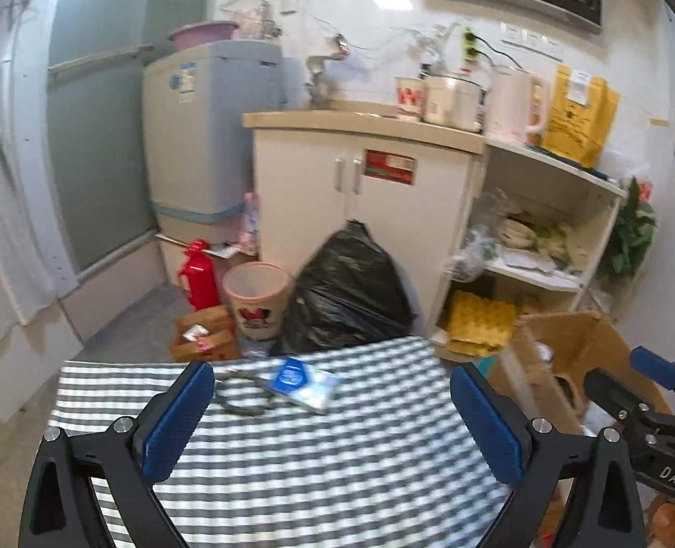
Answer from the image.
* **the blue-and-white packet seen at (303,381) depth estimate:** 33 cm
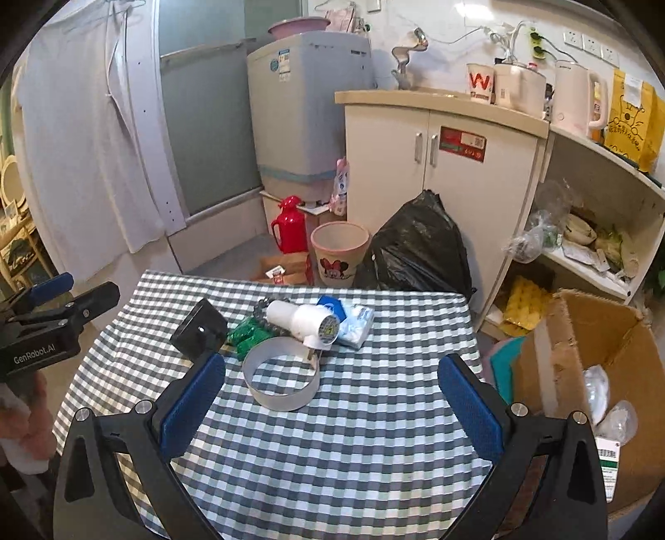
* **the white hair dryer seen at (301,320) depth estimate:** 27 cm
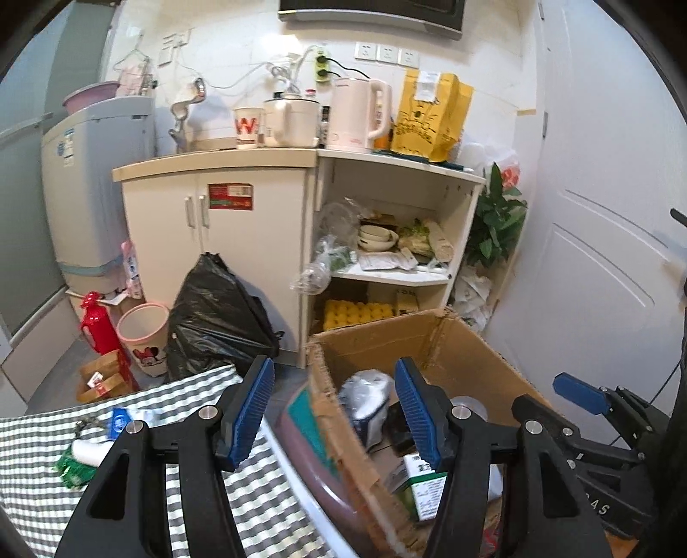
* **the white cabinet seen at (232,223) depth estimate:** 73 cm
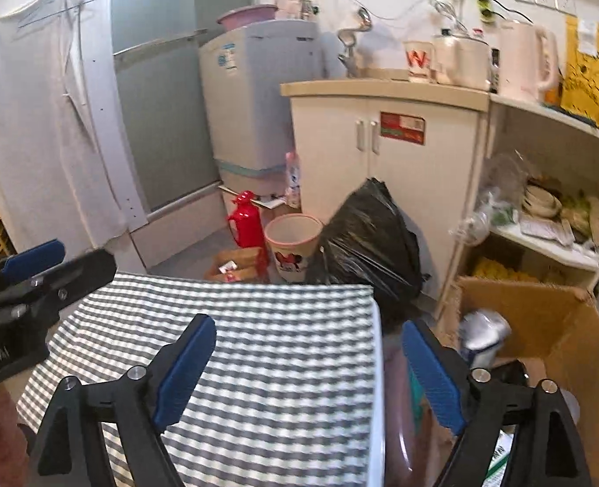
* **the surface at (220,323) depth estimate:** 39 cm
